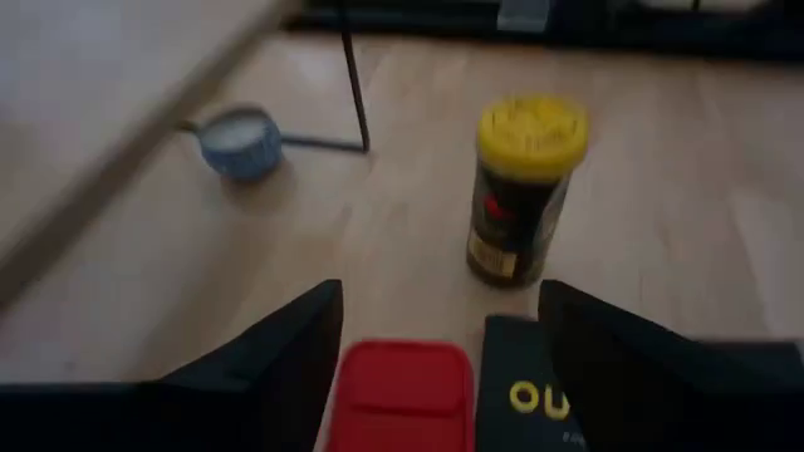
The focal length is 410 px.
From the lens, the yellow-topped jar at [525, 186] is about 7.1 inches away.
The left-right offset of the pale little jar at [240, 139] with respect to the end effector is 5.3 inches to the left.
Compared with the jaws, the yellow-topped jar at [525, 186] is off to the right.
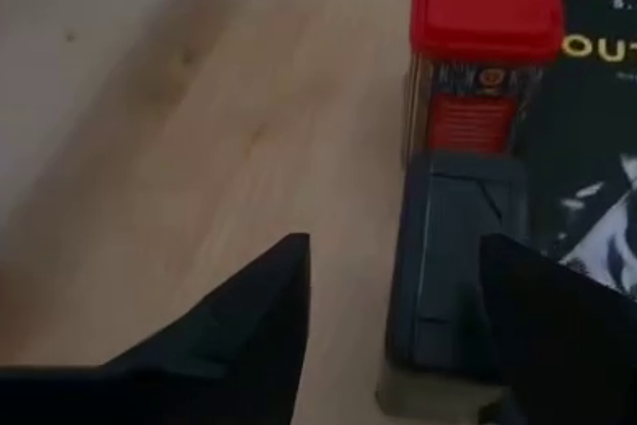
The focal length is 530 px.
From the lens, the red tin at [484, 25] is about 6.4 inches away.
The left-right offset of the red tin at [484, 25] with respect to the end effector is 1.3 inches to the right.
Compared with the jaws, the dark green-black tin at [458, 261] is off to the right.
